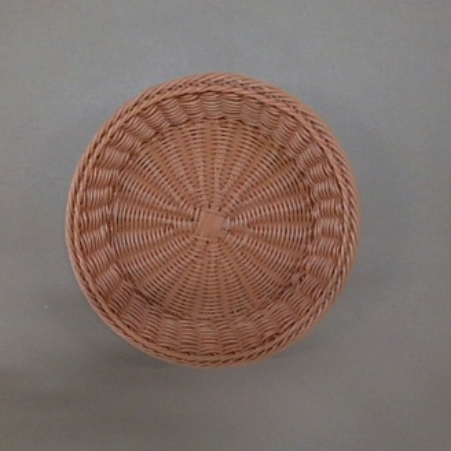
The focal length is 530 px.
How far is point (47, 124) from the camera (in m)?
0.57
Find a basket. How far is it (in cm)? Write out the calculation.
Position in the image: (215, 209)
Edges: (108, 324), (317, 116)
Size in pixels = √((317 − 108)² + (324 − 116)²) = 295 px
Actual size ≈ 29.2 cm
Distance = focal length × actual size ÷ size in pixels = 530 × 29.2 ÷ 295 = 52.5 cm
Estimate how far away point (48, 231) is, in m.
0.60
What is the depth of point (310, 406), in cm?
63.4
